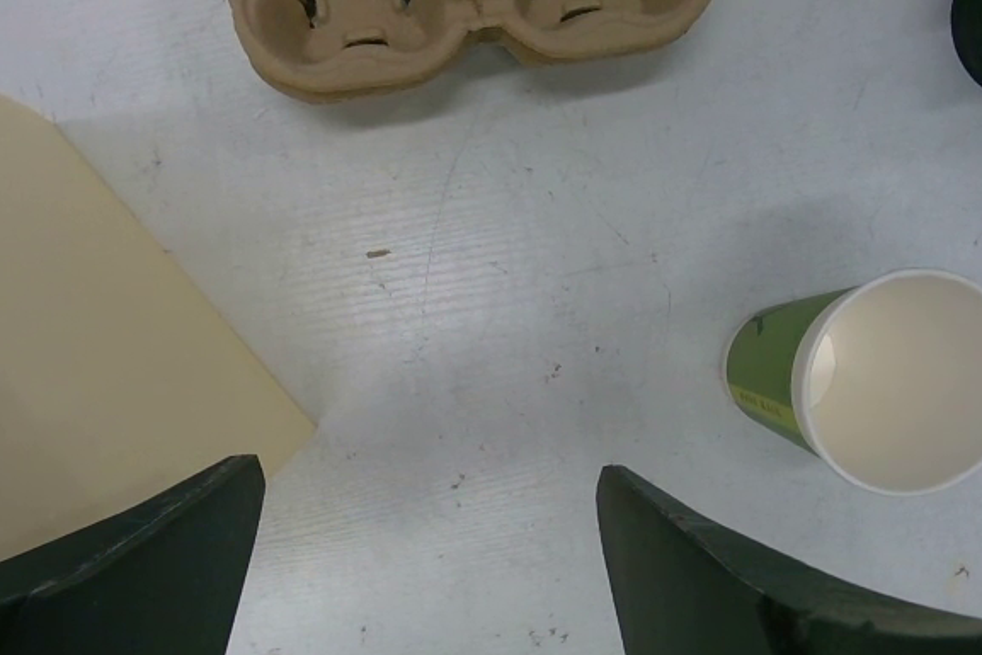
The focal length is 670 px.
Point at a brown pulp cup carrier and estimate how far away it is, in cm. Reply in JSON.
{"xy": [322, 41], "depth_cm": 32.1}
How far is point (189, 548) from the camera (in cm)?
11.1
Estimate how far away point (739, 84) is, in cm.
34.6
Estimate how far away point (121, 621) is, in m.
0.089
